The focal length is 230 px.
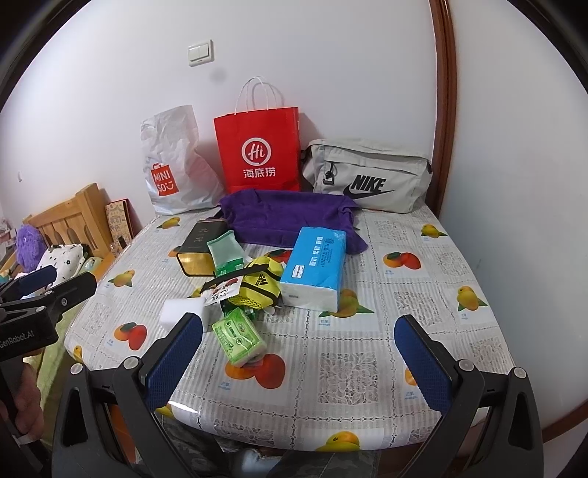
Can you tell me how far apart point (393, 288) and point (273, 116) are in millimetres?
513

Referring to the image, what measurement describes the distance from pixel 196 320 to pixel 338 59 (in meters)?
0.763

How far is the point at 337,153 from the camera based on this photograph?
0.565 m

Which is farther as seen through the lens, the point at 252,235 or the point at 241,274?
the point at 252,235

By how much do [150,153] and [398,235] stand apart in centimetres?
70.1

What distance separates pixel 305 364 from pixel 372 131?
69.7cm

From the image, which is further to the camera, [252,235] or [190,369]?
[252,235]

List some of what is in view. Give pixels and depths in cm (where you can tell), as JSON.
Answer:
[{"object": "green tissue pack", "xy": [239, 336], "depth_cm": 28.2}, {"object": "yellow mesh pouch", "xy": [259, 286]}]

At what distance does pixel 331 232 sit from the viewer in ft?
1.373

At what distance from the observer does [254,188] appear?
2.156 ft

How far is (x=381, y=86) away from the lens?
54.9cm

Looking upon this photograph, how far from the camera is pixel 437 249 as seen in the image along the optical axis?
1.508 feet

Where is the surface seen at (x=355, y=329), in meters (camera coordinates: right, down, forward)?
(0.085, 0.119, 0.318)

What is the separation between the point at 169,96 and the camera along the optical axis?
1.848 ft

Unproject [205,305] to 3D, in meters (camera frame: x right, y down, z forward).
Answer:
(-0.138, 0.082, 0.310)

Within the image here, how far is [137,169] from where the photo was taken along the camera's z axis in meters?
0.723

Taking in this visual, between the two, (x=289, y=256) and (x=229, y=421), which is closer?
(x=229, y=421)

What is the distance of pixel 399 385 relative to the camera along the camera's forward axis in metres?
0.237
